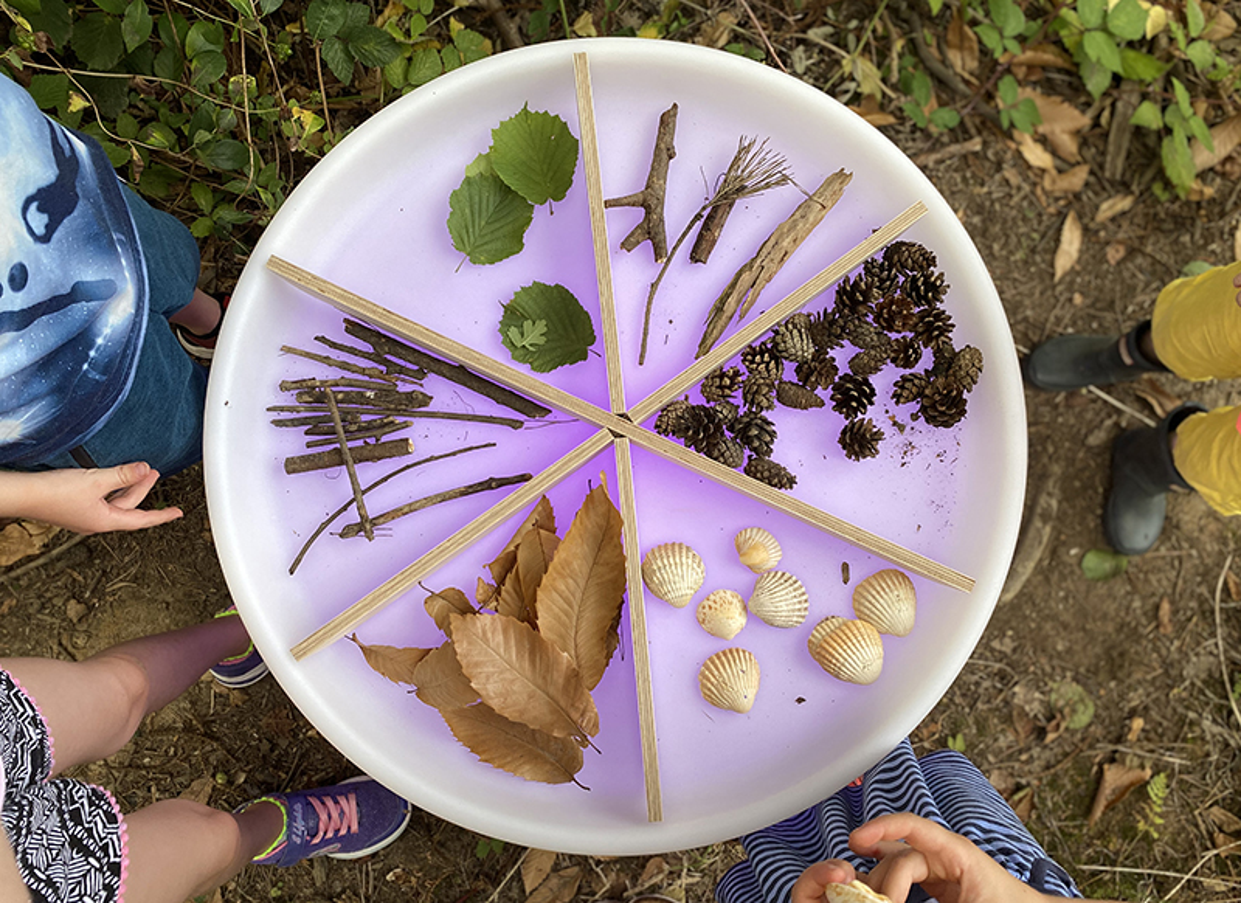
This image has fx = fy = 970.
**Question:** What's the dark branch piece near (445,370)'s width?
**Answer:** 1.1 centimeters.

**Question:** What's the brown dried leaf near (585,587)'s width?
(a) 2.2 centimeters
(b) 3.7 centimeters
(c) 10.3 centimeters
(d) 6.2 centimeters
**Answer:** (d) 6.2 centimeters

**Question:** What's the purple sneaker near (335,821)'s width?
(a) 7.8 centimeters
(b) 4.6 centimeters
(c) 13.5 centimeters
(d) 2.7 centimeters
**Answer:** (a) 7.8 centimeters

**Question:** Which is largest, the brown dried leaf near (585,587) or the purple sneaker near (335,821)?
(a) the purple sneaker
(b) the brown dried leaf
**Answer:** (a) the purple sneaker

